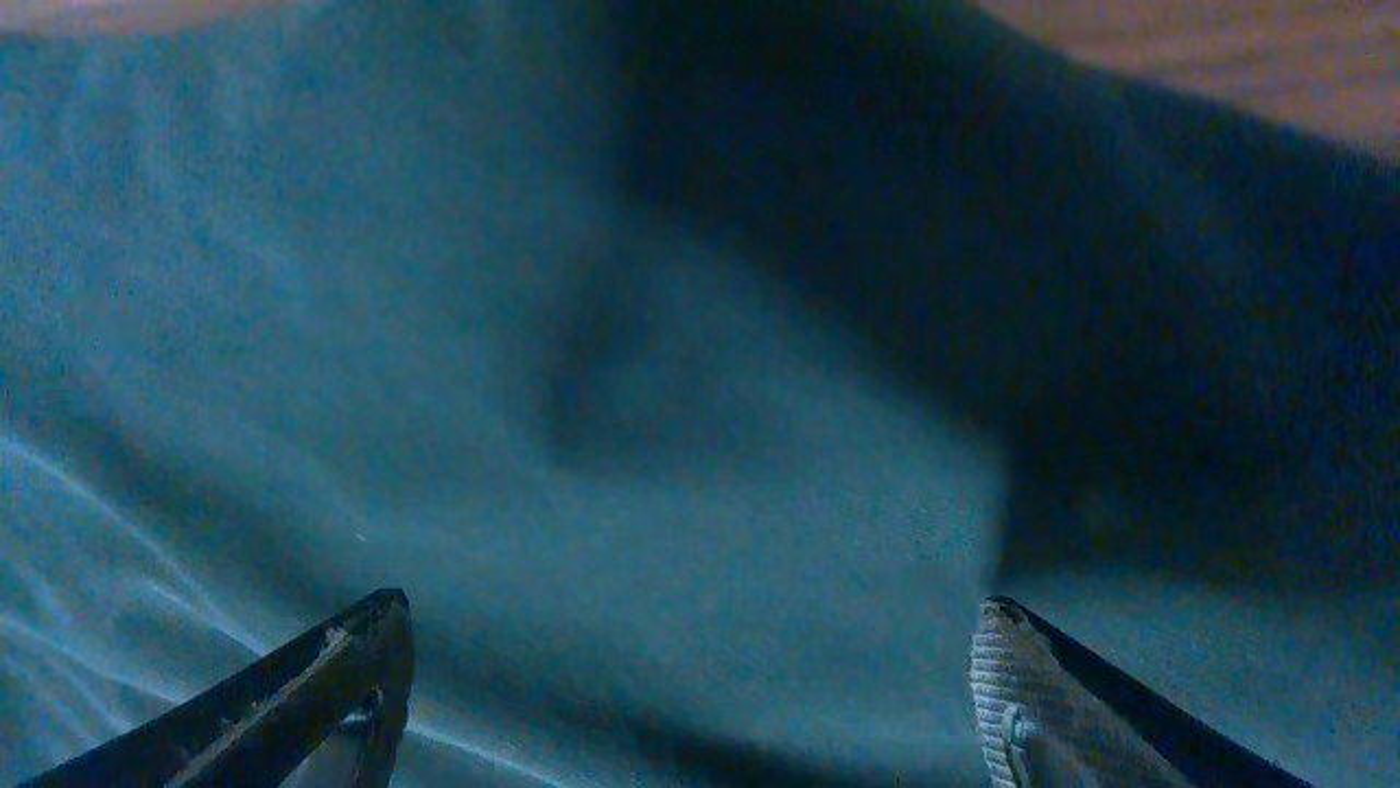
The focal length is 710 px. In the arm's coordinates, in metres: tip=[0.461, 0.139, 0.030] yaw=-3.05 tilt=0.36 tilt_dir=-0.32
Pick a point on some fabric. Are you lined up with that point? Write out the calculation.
Fabric: at (668, 504)
Where the gripper would land: (749, 549)
Gap right in the picture ~ -0.014 m
Gap up in the picture ~ 0.006 m
Picture right, in the arm's axes = (cos(yaw), sin(yaw)) = (cos(-3.05), sin(-3.05)) = (-0.996, -0.091)
Picture up, in the arm's axes = (-sin(yaw), cos(yaw)) = (0.091, -0.996)
Move = gap right * picture right + gap up * picture up = -0.014 * (-0.996, -0.091) + 0.006 * (0.091, -0.996) = (0.014, -0.005) m
Target = tip + move = (0.461, 0.139) + (0.014, -0.005) = (0.475, 0.134) m
Distance to move = sqrt(0.014**2 + (-0.005)**2) = 0.015 m
Lined up (within 0.02 m)? 0.015 < 0.02, so yes
